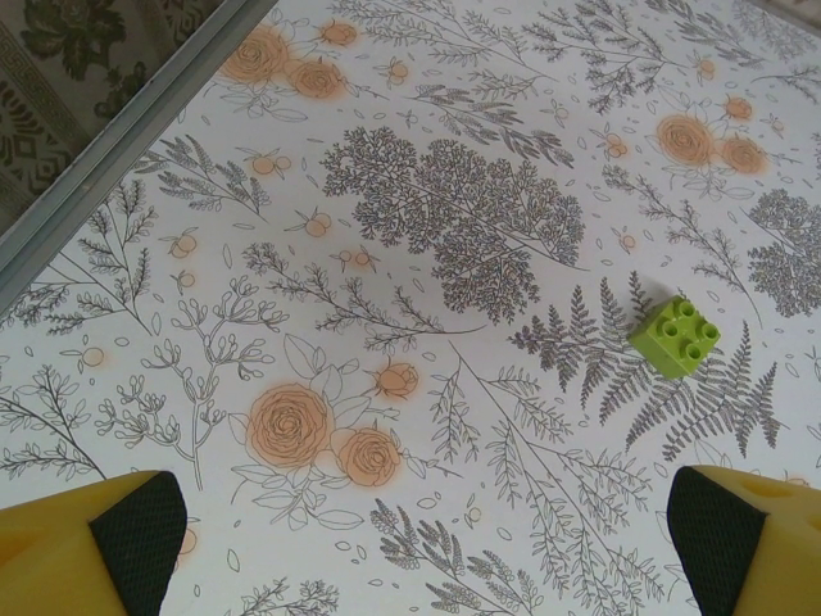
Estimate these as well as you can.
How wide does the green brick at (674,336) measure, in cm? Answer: 3.5 cm
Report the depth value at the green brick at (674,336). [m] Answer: 0.259 m
